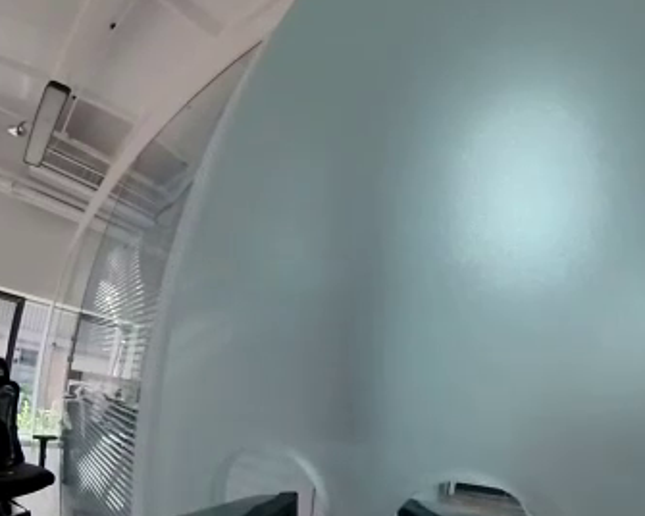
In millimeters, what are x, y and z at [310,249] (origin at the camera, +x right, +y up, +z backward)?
(-18, 13, -456)

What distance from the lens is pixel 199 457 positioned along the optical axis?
393 mm

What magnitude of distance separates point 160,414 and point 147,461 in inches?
4.32

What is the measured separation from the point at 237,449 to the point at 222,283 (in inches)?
11.76

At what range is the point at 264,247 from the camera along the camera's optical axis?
0.52m

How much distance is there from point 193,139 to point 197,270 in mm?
767

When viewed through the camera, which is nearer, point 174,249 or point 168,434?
point 168,434

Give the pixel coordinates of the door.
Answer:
[568, 206]

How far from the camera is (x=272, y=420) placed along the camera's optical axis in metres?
0.35

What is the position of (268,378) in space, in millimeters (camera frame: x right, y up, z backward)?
(-80, -167, -387)

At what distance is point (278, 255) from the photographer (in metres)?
0.49

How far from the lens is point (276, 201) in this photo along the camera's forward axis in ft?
1.84

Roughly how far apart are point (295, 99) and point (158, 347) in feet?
2.15

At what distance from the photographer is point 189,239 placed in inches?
27.40

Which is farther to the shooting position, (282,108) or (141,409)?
(282,108)

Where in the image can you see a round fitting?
(260, 484)

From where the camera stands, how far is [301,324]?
40.0cm

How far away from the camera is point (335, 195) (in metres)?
0.48
